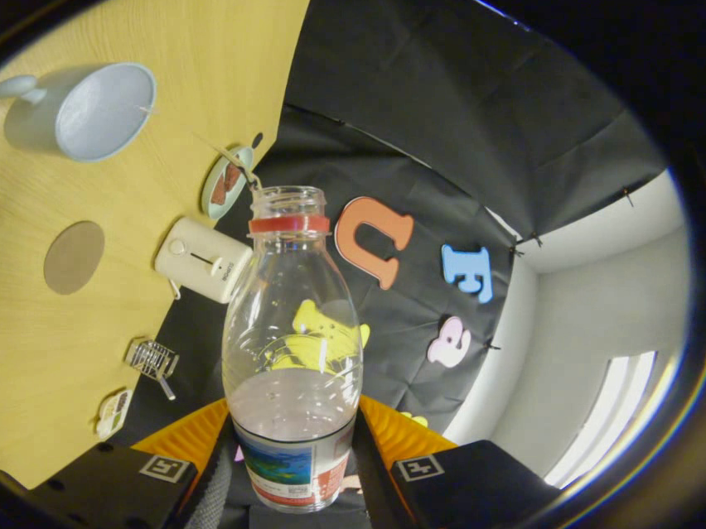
Depth-wise, of the point at (252, 333) and the point at (426, 225), the nearer is the point at (252, 333).
Between the point at (214, 353) and the point at (316, 97), the one that lies farther from the camera is the point at (316, 97).
The nearer to the camera, of the point at (394, 109) and the point at (110, 223), is the point at (110, 223).
In this image, the depth of the point at (141, 319) is roughly 43 centimetres.
The straight-line distance between the point at (426, 225) and the point at (110, 223) is 114 centimetres.
